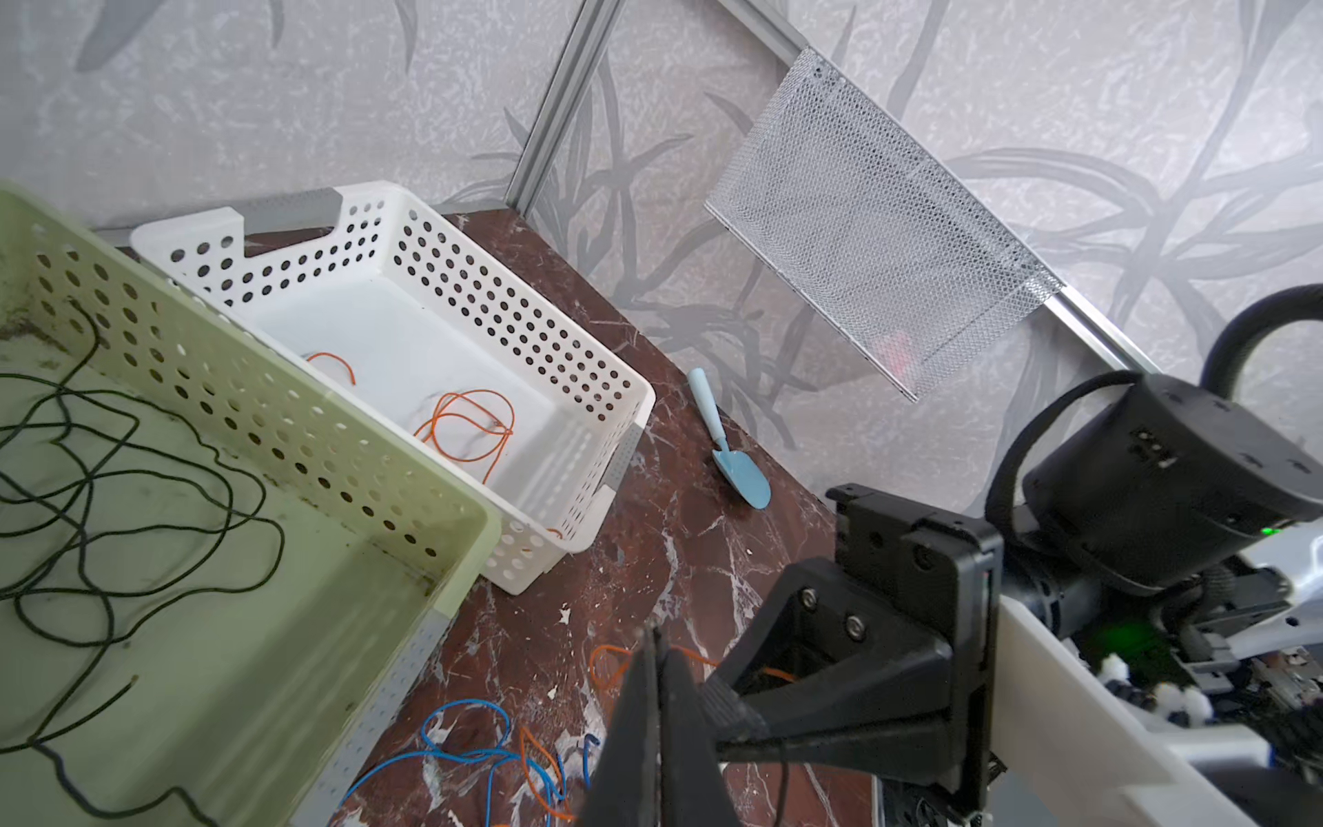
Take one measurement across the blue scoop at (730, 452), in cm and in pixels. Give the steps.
Actual size: about 19.2 cm
Edge pixels: (687, 379), (763, 508)
Size in the image = sqrt((763 - 687)^2 + (508 - 379)^2) = 150 px
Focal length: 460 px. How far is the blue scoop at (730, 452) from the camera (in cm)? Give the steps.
Depth = focal length * actual size / size in the image = 460 * 19.2 / 150 = 58.9 cm
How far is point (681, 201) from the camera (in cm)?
67.6
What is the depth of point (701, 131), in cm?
63.1
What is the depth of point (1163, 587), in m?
0.163
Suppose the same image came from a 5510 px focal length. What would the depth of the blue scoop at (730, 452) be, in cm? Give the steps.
Depth = focal length * actual size / size in the image = 5510 * 19.2 / 150 = 705.3 cm
